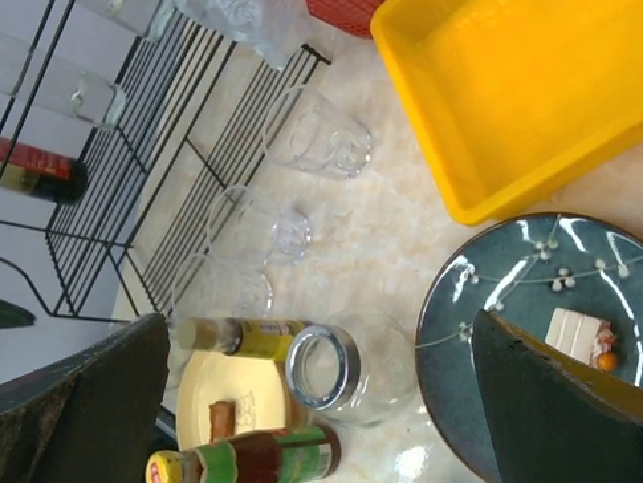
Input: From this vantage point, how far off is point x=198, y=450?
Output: Roughly 41.7 centimetres
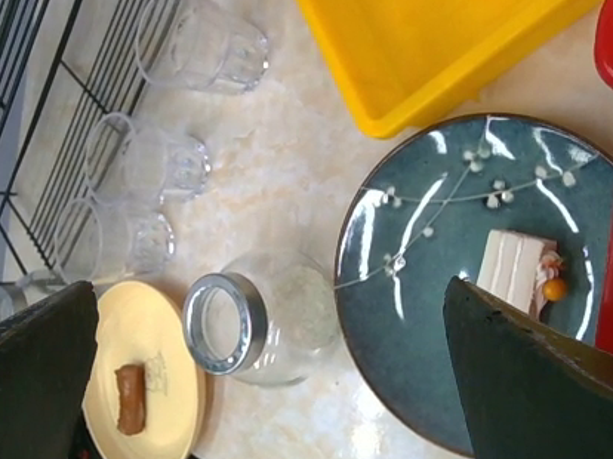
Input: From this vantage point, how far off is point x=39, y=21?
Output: Roughly 74.0 centimetres
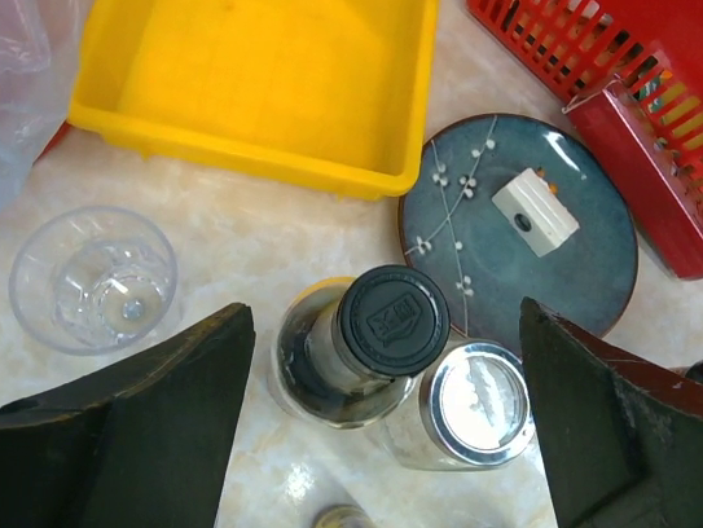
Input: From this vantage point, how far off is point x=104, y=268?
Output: Roughly 36.9 centimetres
